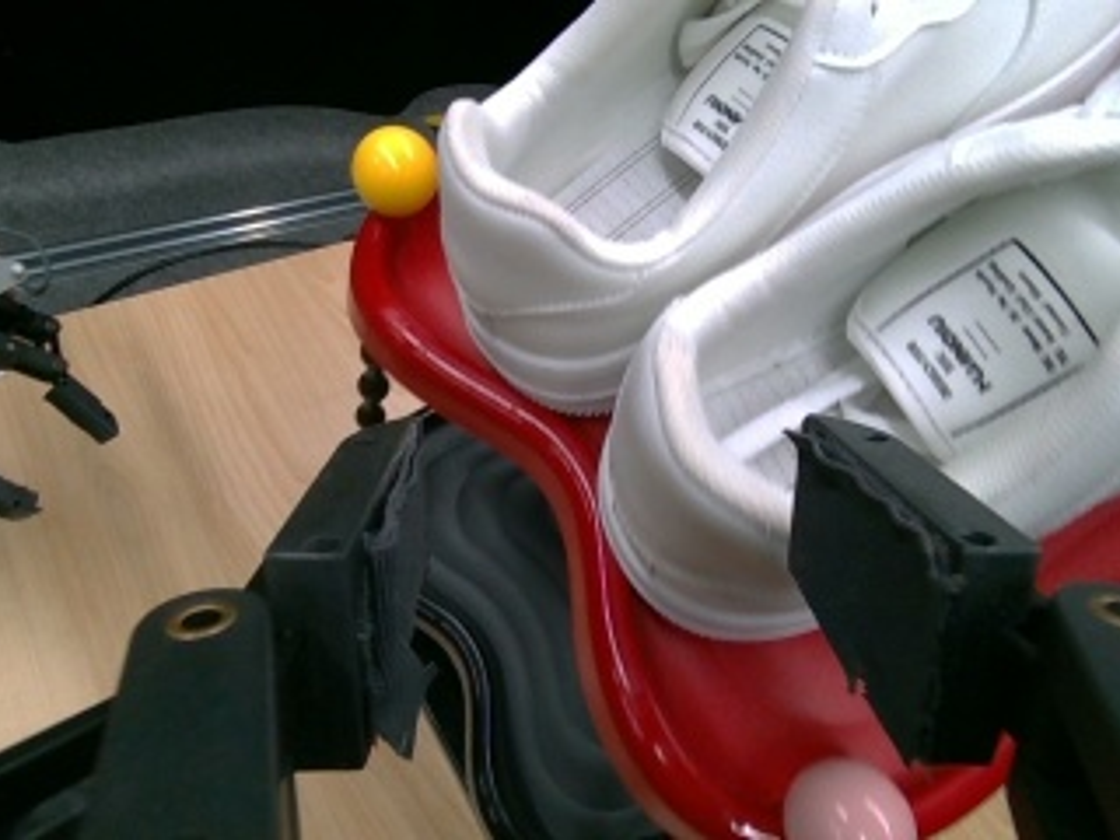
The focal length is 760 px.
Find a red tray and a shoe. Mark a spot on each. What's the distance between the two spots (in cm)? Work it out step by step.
Red tray: pixel (719, 712), depth ≈ 22.2 cm
Shoe: pixel (1023, 306), depth ≈ 17.8 cm
Difference across the image ≈ 12.8 cm
Depth difference = 22.2 - 17.8 = 4.4 cm
Straight-line distance = √(difference across the image² + depth difference²) = √(12.8² + 4.4²) = 13.5 cm
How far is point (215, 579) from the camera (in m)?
0.515
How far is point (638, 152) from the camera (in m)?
0.252
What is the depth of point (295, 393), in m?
0.607
